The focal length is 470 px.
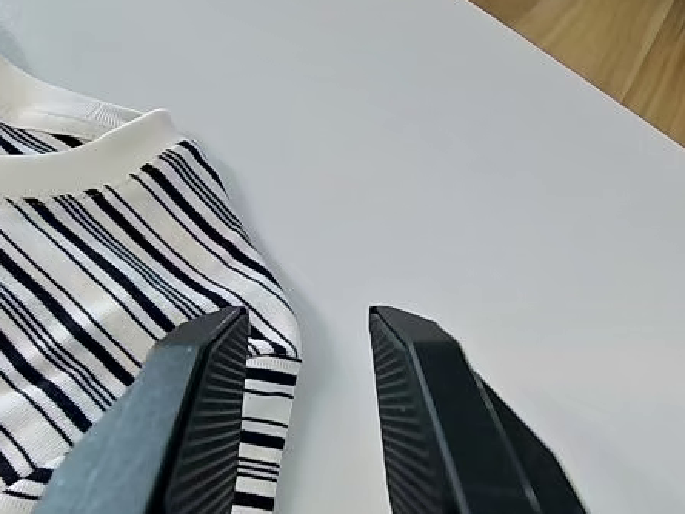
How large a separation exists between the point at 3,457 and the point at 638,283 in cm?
24.9

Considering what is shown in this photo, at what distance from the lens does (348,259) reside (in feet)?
0.594

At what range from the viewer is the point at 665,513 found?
6.51 inches

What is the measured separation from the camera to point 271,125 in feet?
0.671

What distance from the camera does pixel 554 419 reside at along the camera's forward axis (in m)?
0.171

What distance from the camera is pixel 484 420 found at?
0.063 m

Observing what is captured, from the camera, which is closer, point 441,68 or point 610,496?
point 610,496

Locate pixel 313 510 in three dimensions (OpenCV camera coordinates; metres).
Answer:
(-0.008, 0.074, 0.131)

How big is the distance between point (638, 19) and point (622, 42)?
0.046m

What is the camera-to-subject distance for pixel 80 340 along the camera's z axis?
0.446 feet

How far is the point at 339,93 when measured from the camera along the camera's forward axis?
0.227 metres

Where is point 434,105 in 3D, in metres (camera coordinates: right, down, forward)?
(0.046, -0.075, 0.243)

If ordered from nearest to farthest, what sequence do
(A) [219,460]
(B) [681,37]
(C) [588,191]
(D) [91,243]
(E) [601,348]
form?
(A) [219,460] < (D) [91,243] < (E) [601,348] < (C) [588,191] < (B) [681,37]

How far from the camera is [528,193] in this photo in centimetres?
23.0

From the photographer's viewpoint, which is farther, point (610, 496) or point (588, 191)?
point (588, 191)

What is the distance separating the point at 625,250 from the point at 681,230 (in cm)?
4.5

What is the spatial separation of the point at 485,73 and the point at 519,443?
24.9cm

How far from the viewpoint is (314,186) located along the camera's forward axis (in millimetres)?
194

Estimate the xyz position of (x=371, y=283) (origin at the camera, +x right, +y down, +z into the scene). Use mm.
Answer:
(11, 10, 178)

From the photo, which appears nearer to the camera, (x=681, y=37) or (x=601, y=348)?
(x=601, y=348)

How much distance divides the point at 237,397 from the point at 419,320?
0.133ft

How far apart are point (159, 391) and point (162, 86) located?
0.548 ft

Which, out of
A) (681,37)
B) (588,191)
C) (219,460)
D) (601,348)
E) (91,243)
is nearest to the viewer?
(219,460)
